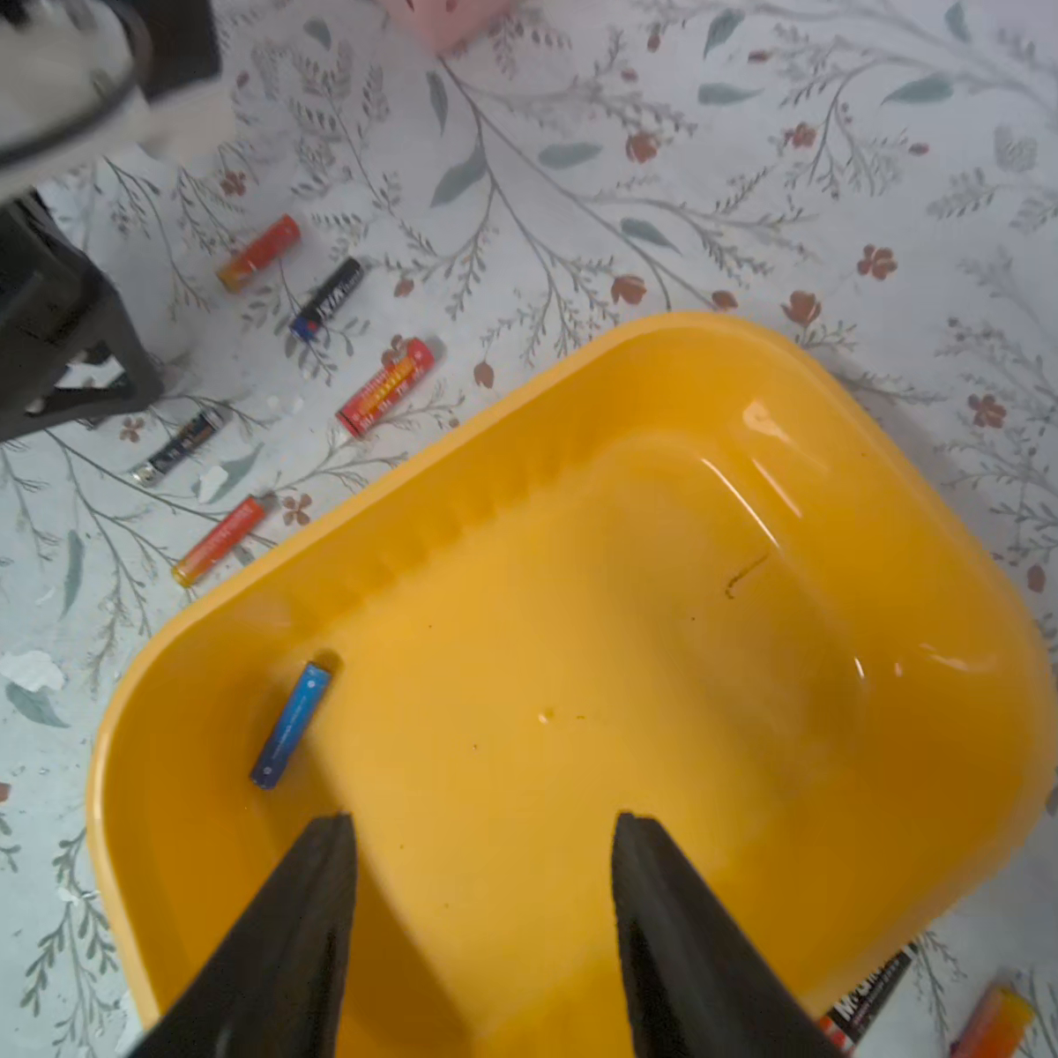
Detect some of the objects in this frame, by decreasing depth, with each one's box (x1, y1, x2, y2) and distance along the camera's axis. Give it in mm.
- red crayon: [337, 339, 436, 437]; 252 mm
- yellow plastic bin: [88, 315, 1056, 1056]; 230 mm
- blue crayon: [250, 663, 332, 790]; 218 mm

